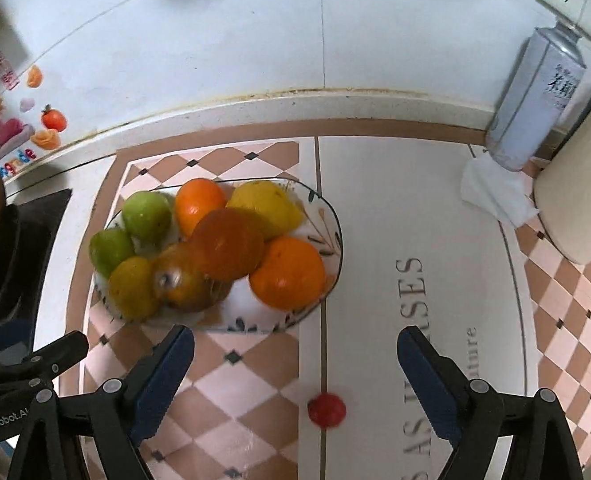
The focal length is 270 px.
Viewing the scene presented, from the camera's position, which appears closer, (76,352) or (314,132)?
(76,352)

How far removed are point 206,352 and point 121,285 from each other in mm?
102

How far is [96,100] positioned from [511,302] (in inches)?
23.81

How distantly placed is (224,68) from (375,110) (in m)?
0.206

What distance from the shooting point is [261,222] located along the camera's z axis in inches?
8.81

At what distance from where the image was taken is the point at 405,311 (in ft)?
0.782

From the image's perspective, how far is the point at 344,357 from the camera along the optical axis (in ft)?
0.741

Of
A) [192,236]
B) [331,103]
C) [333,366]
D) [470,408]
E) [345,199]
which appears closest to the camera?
[470,408]

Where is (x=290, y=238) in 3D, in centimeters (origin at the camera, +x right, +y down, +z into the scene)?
(-0.4, -0.1, 22.4)

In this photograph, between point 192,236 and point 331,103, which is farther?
point 331,103

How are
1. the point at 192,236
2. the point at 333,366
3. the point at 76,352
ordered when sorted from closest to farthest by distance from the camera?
the point at 76,352
the point at 192,236
the point at 333,366

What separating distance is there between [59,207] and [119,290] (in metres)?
0.307

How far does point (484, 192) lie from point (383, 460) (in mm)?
315

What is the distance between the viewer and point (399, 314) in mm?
238

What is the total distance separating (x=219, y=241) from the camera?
17.6 cm

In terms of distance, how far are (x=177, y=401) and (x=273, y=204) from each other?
0.210 m

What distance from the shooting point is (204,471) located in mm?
182

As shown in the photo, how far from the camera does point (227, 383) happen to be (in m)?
0.222

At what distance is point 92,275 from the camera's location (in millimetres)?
283

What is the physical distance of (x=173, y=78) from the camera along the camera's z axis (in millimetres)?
289

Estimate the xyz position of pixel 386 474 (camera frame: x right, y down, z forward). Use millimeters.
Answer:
(84, 212, 170)

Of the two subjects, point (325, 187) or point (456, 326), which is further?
point (325, 187)

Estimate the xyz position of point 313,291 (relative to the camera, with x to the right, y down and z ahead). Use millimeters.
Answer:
(14, 40, 211)
